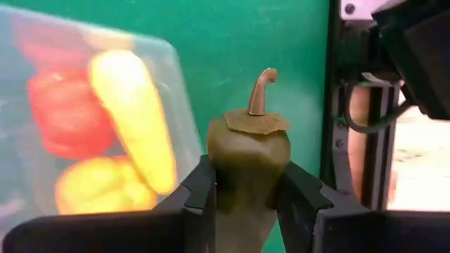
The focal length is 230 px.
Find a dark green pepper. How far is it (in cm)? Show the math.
Position in the image: (249, 145)
Opposite edges: (212, 164), (290, 158)
Span in the image = √((290 − 212)² + (164 − 158)²) = 78 px
True span ≈ 3.0 cm
Distance from the camera = focal length × true span ÷ span in the image = 230 × 3.0 ÷ 78 = 8.8 cm
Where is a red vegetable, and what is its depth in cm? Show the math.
Position in the image: (69, 112)
Opposite edges: (37, 124), (100, 103)
Span in the image = √((100 − 37)² + (124 − 103)²) = 66 px
True span ≈ 5.3 cm
Distance from the camera = focal length × true span ÷ span in the image = 230 × 5.3 ÷ 66 = 18.5 cm
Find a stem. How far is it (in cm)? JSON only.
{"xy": [269, 74], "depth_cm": 10.0}
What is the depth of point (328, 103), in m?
0.252
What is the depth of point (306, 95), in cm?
25.6
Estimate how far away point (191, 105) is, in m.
0.254
